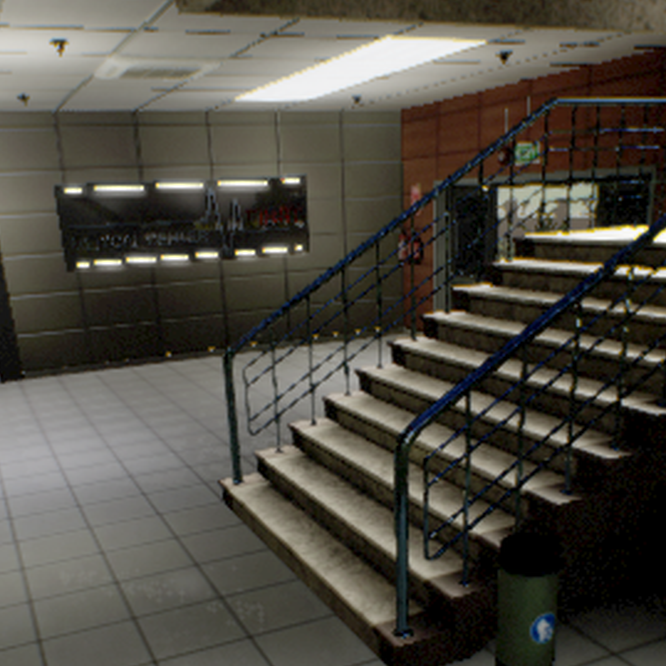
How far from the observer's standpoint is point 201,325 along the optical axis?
11.9 metres

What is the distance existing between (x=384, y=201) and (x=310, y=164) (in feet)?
4.37

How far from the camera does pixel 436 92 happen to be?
10907mm

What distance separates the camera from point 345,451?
17.2ft

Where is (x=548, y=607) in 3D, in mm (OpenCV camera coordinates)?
(949, 1213, 3323)

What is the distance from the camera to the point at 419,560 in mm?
3915

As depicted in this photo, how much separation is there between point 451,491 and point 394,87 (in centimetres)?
684

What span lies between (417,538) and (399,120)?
31.5 ft

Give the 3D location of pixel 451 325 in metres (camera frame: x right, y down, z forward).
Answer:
(0.87, 0.00, 5.98)

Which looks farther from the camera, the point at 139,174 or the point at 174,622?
the point at 139,174

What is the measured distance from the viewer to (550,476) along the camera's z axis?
409cm

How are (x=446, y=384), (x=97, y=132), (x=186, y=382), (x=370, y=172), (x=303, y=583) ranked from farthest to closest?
(x=370, y=172), (x=97, y=132), (x=186, y=382), (x=446, y=384), (x=303, y=583)

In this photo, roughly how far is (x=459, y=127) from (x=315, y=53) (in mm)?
4359

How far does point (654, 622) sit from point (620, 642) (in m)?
0.30

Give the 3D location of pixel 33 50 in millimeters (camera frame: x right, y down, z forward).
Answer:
(-2349, -2100, 6788)

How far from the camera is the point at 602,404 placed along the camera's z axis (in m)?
4.19

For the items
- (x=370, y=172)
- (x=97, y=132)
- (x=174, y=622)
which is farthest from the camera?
(x=370, y=172)

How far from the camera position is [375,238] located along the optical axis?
5.99 meters

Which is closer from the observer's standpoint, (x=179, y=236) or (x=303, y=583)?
(x=303, y=583)

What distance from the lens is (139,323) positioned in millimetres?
11472

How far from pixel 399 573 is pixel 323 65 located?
236 inches

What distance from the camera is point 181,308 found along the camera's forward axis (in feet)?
38.4
